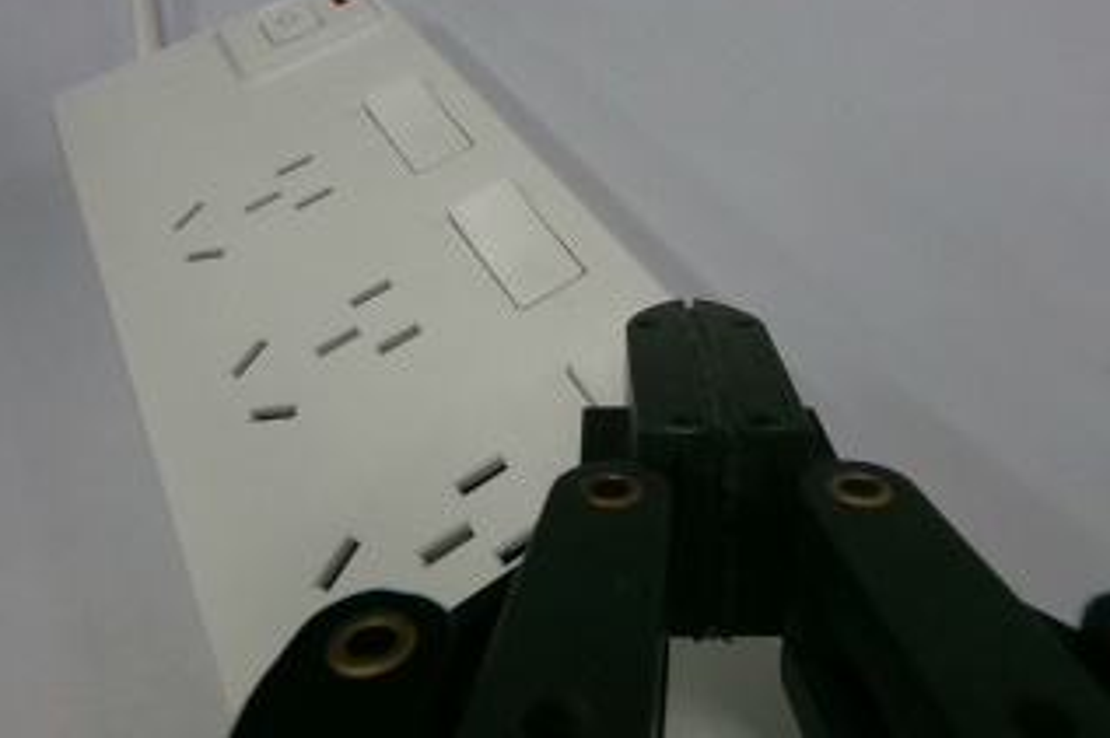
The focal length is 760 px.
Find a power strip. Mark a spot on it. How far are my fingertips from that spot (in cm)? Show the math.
Where the fingertips would meet: pixel (682, 362), depth ≈ 11.2 cm
Power strip: pixel (372, 288), depth ≈ 13.6 cm
Forward = object depth - fingertip depth = 13.6 - 11.2 = 2.4 cm
Right of the fingertips ≈ -5.3 cm
Down from the fingertips ≈ -1.2 cm
Total distance = √(forward² + right² + down²) = √(2.4² + (-5.3)² + (-1.2)²) = 5.9 cm
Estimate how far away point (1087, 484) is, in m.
0.125
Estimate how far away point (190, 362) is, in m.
0.132
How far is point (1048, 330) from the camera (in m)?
0.144
